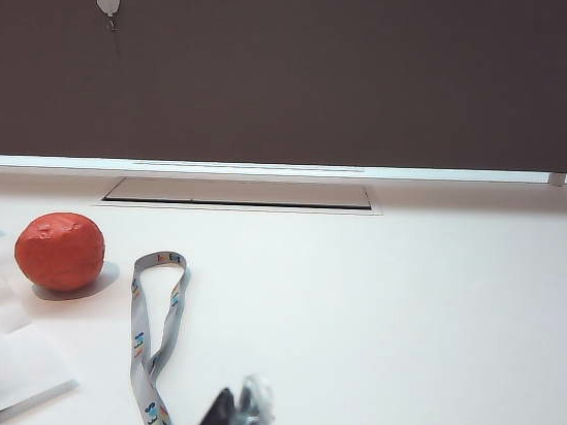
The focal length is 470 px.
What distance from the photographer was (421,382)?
34.0 centimetres

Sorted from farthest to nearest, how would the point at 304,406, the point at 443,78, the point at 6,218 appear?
the point at 443,78 > the point at 6,218 > the point at 304,406

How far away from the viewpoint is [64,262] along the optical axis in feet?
1.34

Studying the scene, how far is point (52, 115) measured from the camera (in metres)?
0.72

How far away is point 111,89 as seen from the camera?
69.7 cm

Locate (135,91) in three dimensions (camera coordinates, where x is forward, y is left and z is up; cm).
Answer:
(69.7, 21.8, 17.9)

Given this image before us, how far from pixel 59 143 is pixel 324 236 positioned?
0.46 meters

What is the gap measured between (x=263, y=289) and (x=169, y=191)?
300mm

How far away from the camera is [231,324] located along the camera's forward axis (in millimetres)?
397

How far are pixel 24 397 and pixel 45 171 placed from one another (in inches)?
20.45

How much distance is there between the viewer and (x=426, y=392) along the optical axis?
0.33 metres

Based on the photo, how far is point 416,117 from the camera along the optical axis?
0.70m

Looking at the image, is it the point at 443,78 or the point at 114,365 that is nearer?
the point at 114,365

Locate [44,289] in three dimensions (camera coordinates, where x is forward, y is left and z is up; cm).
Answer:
(44.1, 22.3, -7.2)

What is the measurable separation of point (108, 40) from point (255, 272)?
0.42 metres

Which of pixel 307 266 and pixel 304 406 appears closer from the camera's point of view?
pixel 304 406

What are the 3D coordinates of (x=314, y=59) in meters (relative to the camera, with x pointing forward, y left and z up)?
(0.667, -0.044, 0.217)

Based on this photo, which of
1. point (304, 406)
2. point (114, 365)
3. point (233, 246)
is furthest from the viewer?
point (233, 246)

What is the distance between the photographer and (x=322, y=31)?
65.1cm

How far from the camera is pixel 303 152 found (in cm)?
72.8

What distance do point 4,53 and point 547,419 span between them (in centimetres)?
77.7

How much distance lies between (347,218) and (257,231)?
0.403ft

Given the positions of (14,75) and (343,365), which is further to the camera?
(14,75)
